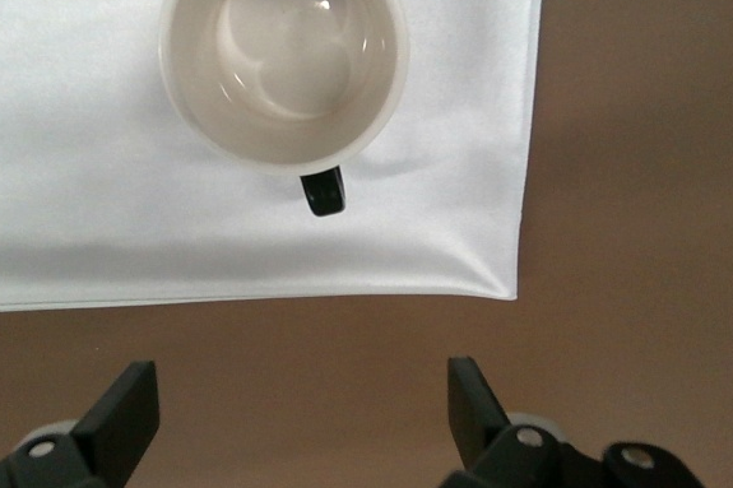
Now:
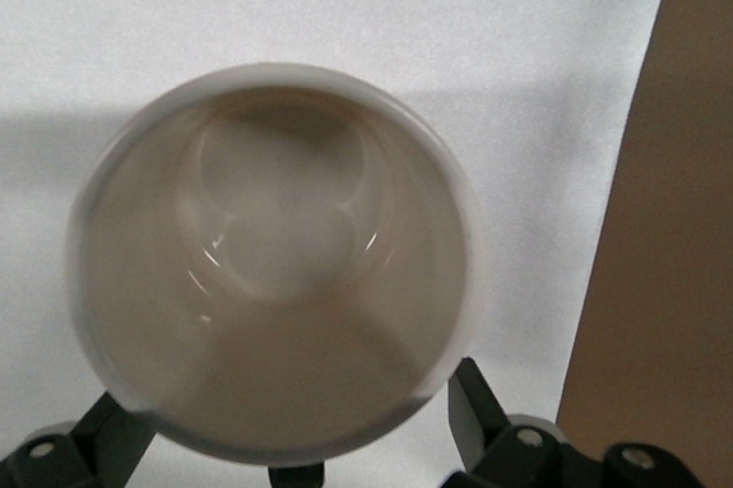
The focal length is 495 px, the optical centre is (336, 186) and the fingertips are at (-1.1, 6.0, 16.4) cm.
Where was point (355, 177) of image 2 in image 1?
[341, 15]
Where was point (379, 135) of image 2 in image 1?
out of view
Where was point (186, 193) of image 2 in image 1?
[225, 49]
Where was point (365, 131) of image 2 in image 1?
out of view
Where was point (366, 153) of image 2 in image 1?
out of view
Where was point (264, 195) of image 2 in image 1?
[279, 41]
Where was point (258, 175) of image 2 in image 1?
[272, 26]
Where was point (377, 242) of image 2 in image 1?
[365, 63]
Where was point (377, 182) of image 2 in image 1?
[358, 16]
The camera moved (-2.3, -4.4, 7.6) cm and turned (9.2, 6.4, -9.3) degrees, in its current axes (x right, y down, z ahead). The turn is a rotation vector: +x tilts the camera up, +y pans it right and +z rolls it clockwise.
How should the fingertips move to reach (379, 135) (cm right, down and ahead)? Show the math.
In image 1: out of view, so can't triangulate
Depth by eye ≈ 17.4 cm
Right of the camera = (x − centre x) × depth / focal length = (379 − 336) × 17.4 / 495 = 1.5 cm
Down from the camera = (y − centre y) × depth / focal length = (135 − 186) × 17.4 / 495 = -1.8 cm
Offset = (right, down, depth) − fingertips = (1.5, -1.8, 17.4) − (-1.1, 6.0, 16.4) = (2.6, -7.8, 1.0) cm
If I closed now, would that point be between the fingertips? no
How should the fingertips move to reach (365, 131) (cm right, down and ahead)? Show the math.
In image 1: out of view, so can't triangulate
Depth by eye ≈ 17.6 cm
Right of the camera = (x − centre x) × depth / focal length = (365 − 336) × 17.6 / 495 = 1.0 cm
Down from the camera = (y − centre y) × depth / focal length = (131 − 186) × 17.6 / 495 = -2.0 cm
Offset = (right, down, depth) − fingertips = (1.0, -2.0, 17.6) − (-1.1, 6.0, 16.4) = (2.1, -8.0, 1.2) cm
If I closed now, would that point be between the fingertips? no
